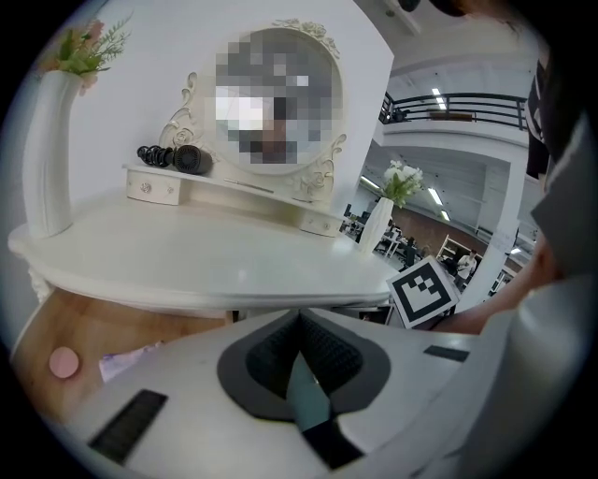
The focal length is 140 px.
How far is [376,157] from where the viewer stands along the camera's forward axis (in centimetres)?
312.1

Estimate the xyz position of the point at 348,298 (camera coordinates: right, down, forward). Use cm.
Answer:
(8.8, 10.8, 22.2)

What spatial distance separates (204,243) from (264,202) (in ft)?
1.00

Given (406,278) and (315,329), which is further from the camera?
(406,278)

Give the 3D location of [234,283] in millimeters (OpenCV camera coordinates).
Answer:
(-77, 59, 160)

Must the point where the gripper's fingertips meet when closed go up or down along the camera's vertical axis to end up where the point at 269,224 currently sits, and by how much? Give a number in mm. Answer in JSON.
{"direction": "up", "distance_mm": 87}

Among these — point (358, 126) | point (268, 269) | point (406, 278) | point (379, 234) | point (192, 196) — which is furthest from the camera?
point (358, 126)

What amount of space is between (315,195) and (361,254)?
28.7cm

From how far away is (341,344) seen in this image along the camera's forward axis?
62 millimetres

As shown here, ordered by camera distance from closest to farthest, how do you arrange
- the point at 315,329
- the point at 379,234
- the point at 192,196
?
the point at 315,329
the point at 192,196
the point at 379,234

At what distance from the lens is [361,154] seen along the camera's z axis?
0.61 m

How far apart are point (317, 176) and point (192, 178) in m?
0.43

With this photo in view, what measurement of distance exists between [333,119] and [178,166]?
55.2 cm

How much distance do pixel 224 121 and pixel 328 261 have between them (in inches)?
20.66

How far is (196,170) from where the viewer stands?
0.941ft

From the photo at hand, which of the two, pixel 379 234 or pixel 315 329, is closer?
pixel 315 329

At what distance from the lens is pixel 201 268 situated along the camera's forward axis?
160 mm

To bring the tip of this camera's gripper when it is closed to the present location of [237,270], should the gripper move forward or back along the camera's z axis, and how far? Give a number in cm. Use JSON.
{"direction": "forward", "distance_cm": 7.6}

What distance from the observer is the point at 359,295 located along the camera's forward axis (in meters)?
0.23

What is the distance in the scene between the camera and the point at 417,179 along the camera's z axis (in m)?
0.36

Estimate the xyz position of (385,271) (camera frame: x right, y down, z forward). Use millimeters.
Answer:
(269, 110, 387)

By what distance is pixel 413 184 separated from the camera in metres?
0.38

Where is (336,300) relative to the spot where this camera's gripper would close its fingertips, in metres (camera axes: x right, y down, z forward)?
(0.055, 0.051, 0.101)

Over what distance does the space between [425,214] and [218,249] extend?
18.191 feet

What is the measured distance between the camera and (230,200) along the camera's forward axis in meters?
0.45

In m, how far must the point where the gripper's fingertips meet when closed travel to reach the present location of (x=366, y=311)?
0.12

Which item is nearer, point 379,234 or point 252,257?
point 252,257
